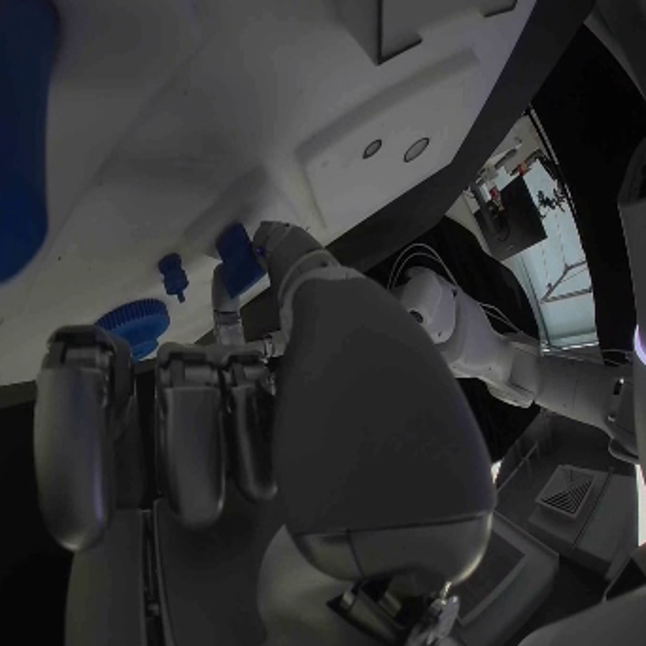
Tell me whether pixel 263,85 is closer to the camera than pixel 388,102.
yes
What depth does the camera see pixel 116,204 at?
In camera coordinates, pixel 116,204 has a depth of 7.0 centimetres.
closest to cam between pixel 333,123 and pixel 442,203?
Of pixel 333,123 and pixel 442,203, the lower depth value goes to pixel 333,123.
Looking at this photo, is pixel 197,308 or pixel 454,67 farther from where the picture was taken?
Comparing pixel 454,67 and pixel 197,308, the more distant object is pixel 197,308.
